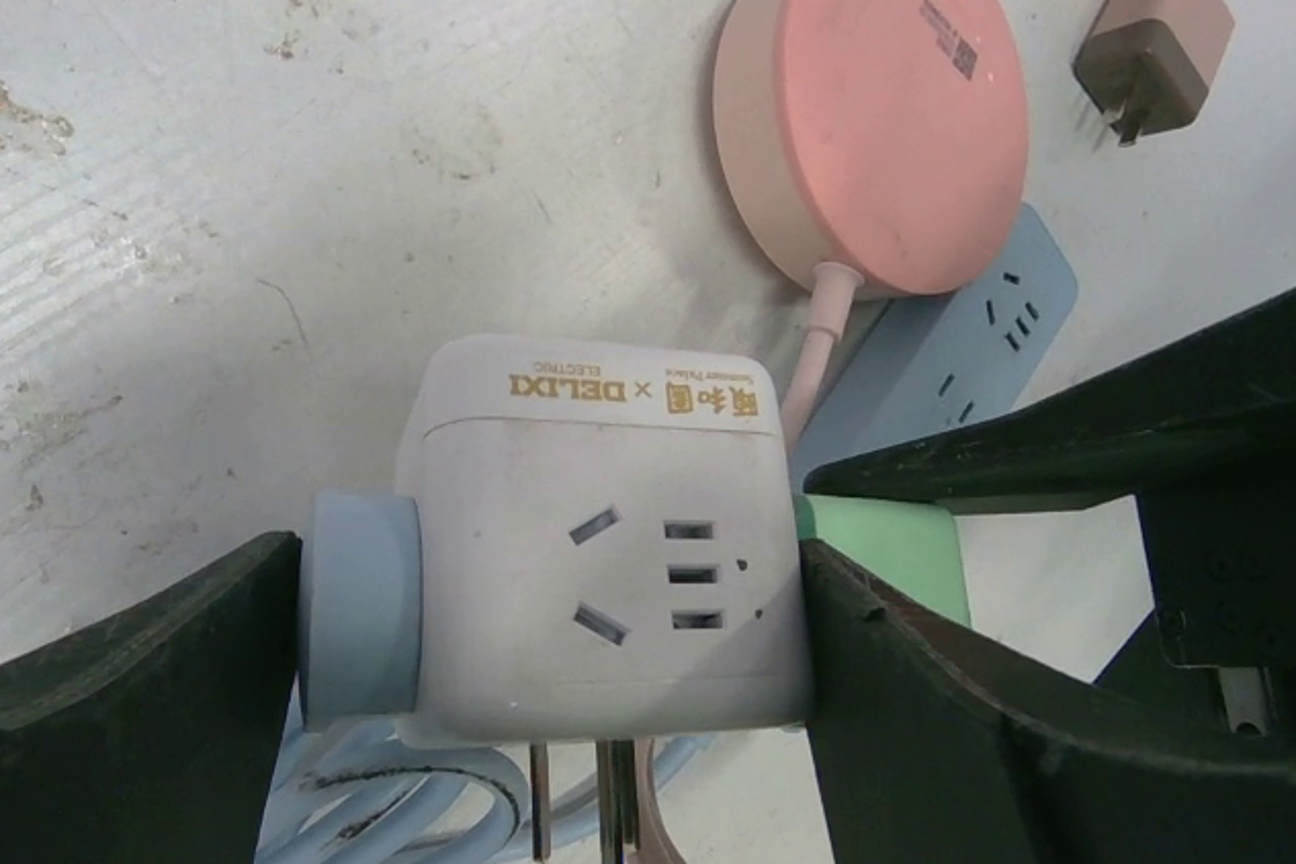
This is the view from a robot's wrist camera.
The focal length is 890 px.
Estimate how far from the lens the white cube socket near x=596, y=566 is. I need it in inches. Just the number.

4.8

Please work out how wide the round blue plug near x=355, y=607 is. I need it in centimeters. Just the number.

1.7

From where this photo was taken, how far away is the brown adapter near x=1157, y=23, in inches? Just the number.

11.4

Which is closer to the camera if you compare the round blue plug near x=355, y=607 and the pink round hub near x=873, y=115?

round blue plug

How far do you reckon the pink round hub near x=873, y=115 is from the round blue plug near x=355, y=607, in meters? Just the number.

0.188

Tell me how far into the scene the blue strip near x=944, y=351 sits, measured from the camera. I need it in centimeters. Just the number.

26.2

